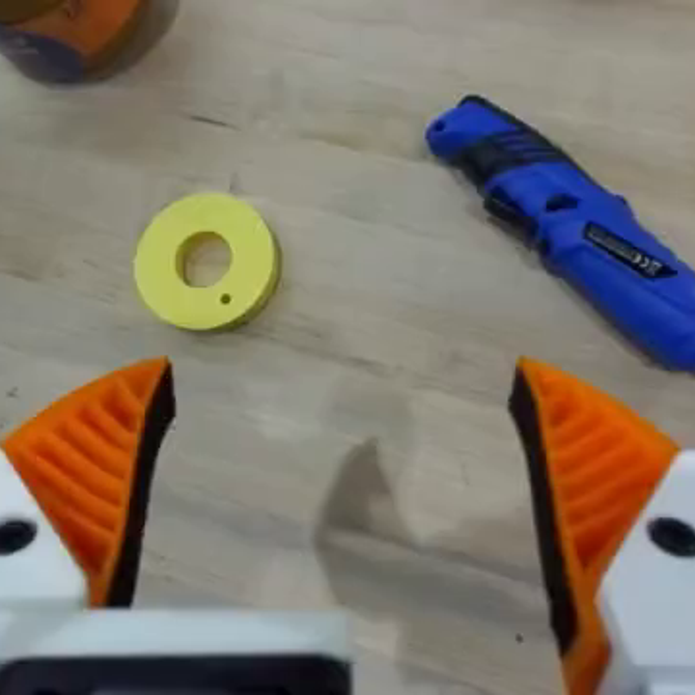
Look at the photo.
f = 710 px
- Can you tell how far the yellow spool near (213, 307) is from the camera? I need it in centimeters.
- around 42.8 centimeters
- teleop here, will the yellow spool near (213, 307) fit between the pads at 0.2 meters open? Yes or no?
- yes
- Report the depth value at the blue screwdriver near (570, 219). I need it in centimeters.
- around 38.5 centimeters
